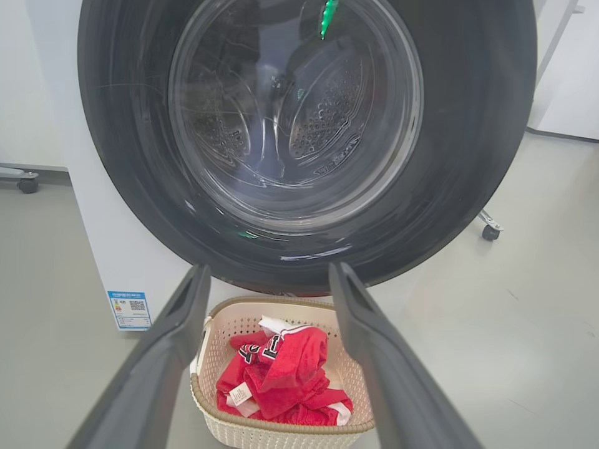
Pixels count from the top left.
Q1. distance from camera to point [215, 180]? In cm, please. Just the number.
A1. 42.7

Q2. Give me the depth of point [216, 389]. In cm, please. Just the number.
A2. 45.2

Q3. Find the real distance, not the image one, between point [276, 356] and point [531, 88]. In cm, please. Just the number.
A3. 41.5

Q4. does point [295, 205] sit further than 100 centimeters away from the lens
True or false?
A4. false

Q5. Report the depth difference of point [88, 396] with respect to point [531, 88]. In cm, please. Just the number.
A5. 10.8

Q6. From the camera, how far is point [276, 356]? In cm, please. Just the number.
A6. 41.6

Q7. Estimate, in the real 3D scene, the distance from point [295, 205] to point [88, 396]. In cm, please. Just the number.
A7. 43.3

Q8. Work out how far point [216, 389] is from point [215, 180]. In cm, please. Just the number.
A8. 32.2

